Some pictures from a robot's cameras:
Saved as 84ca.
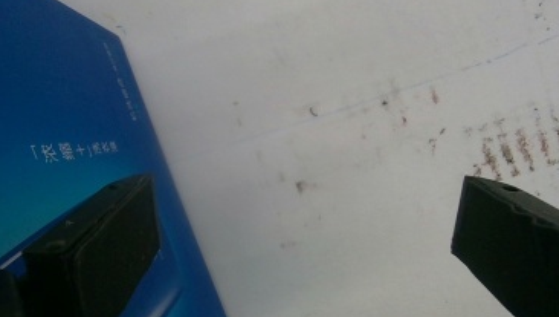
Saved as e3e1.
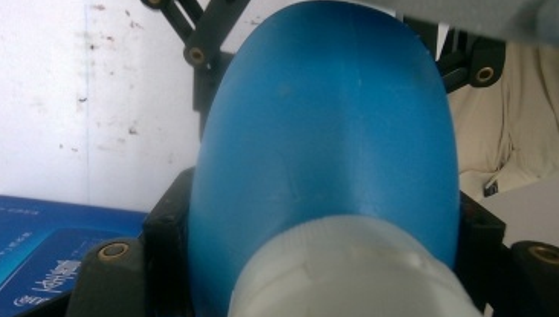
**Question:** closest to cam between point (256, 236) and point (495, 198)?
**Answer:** Point (256, 236), I think.

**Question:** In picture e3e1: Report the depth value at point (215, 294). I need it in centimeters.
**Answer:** Its depth is about 7.3 centimeters.

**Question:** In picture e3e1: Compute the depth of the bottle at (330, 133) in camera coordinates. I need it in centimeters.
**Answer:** About 6.8 centimeters.

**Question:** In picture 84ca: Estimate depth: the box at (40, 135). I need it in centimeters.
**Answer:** That's 11.1 centimeters.

